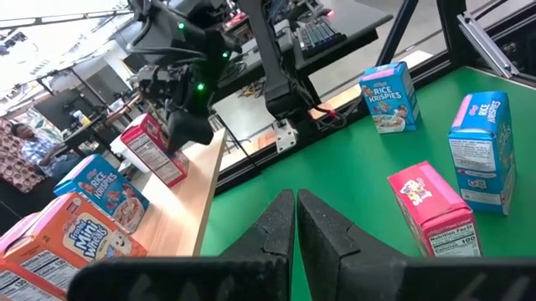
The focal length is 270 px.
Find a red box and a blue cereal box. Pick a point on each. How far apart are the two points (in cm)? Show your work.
Red box: at (144, 137), depth ~ 44.2 cm
Blue cereal box: at (481, 140), depth ~ 26.1 cm
Difference across the image ~ 41.0 cm
Depth difference = 44.2 - 26.1 = 18.1 cm
Total distance = sqrt(difference across the image**2 + depth difference**2) = sqrt(41.0**2 + 18.1**2) = 44.8 cm
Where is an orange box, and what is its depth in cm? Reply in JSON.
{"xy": [71, 237], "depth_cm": 27.9}
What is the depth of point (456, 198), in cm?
22.2
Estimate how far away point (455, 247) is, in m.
0.234
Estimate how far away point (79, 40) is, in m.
4.171
